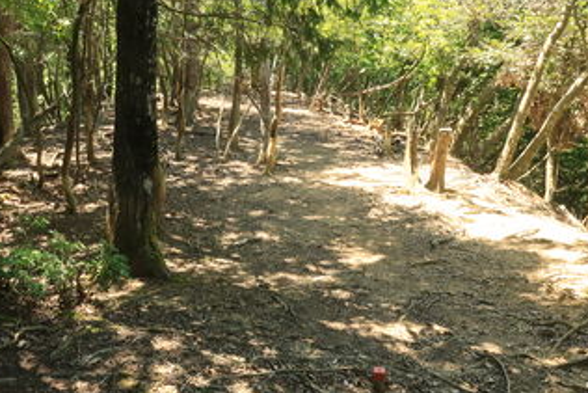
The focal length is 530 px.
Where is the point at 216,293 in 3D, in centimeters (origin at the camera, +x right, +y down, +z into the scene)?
(-97, 116, 639)

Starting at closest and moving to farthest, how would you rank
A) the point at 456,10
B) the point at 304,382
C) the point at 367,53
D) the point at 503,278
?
the point at 304,382 < the point at 503,278 < the point at 456,10 < the point at 367,53

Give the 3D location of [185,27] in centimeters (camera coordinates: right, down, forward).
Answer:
(-201, -310, 927)

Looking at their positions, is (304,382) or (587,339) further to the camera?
(587,339)

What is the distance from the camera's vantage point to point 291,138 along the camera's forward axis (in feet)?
57.0

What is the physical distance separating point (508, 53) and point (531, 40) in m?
0.61

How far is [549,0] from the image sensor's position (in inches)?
458

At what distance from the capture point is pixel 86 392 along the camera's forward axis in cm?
418

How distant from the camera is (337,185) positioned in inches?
478

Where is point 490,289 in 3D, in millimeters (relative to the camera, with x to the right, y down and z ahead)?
(2477, 1173, 7164)

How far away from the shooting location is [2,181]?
9.80m

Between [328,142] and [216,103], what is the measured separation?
27.0ft

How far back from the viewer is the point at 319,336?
5695mm

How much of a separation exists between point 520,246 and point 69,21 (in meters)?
7.71

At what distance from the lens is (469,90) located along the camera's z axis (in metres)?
21.1

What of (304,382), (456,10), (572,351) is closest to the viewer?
(304,382)

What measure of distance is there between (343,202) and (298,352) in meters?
5.90

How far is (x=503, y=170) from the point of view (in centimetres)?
1384

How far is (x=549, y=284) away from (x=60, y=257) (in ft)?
20.4

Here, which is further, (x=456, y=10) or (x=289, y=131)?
(x=289, y=131)

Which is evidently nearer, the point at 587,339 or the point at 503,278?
the point at 587,339

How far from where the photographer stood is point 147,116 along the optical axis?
6025 millimetres

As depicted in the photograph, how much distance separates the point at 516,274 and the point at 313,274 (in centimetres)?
274
